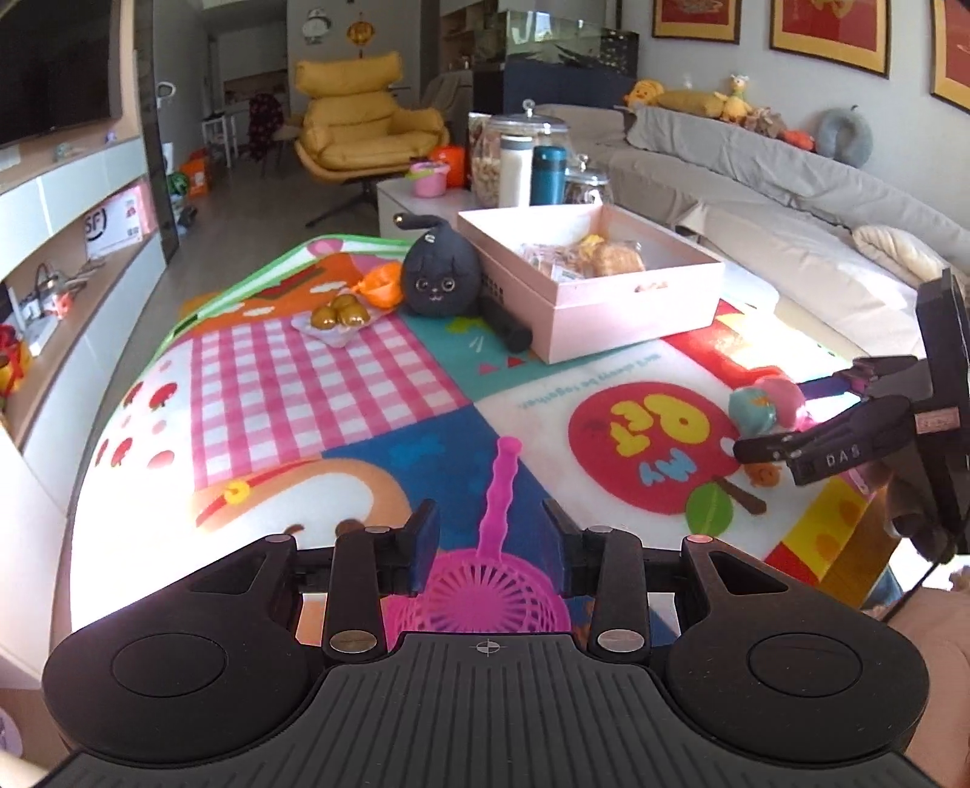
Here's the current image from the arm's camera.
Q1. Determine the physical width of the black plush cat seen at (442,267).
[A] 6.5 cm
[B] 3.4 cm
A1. A

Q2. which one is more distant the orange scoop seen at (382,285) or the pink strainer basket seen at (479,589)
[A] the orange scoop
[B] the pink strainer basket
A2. A

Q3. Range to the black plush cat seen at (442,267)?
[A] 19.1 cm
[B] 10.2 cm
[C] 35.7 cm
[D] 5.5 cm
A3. C

